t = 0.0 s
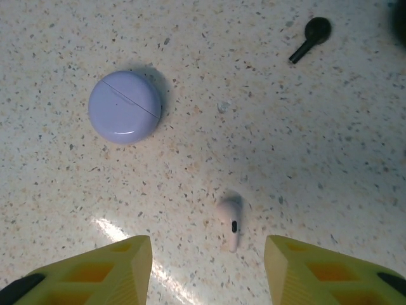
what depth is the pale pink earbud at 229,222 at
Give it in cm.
15.9

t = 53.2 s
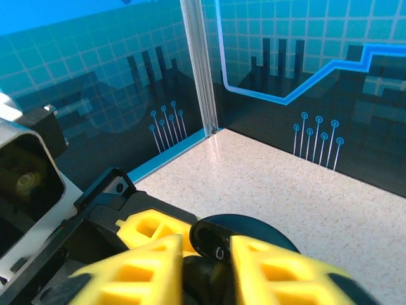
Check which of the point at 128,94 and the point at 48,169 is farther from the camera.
point at 128,94

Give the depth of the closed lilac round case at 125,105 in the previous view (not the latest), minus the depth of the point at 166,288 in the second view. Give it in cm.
9.9

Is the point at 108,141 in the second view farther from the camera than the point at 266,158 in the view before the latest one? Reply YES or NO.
YES

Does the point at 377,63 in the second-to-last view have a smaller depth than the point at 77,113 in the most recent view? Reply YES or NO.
YES

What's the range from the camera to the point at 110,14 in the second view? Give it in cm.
57.1

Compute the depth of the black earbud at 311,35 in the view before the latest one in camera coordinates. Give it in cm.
15.6

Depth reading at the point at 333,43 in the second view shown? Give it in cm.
48.0

